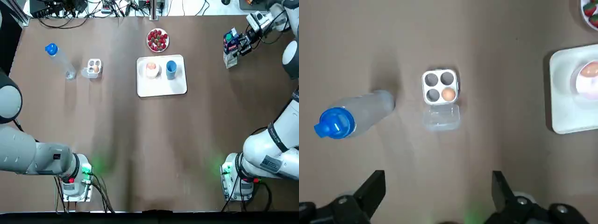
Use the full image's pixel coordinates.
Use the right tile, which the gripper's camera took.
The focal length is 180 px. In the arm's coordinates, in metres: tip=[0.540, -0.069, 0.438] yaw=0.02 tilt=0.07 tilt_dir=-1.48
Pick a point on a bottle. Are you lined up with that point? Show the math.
Bottle: at (350, 117)
Where the gripper would land: (448, 104)
Error right in the picture ≈ -0.193 m
Error up in the picture ≈ 0.006 m (as if seen from straight overhead; perspective puts the point's pixel below the landing spot)
Picture right, in the arm's axes = (cos(yaw), sin(yaw)) = (cos(0.02), sin(0.02)) = (1.000, 0.020)
Picture up, in the arm's axes = (-sin(yaw), cos(yaw)) = (-0.020, 1.000)
Move = error right × picture right + error up × picture up = -0.193 × (1.000, 0.020) + 0.006 × (-0.020, 1.000) = (-0.193, 0.002) m
Goal = tip + move = (0.540, -0.069) + (-0.193, 0.002) = (0.347, -0.067) m
Distance to move = √((-0.193)² + 0.002²) = 0.193 m
Lined up (within 0.02 m)? 0.193 ≥ 0.02, so no
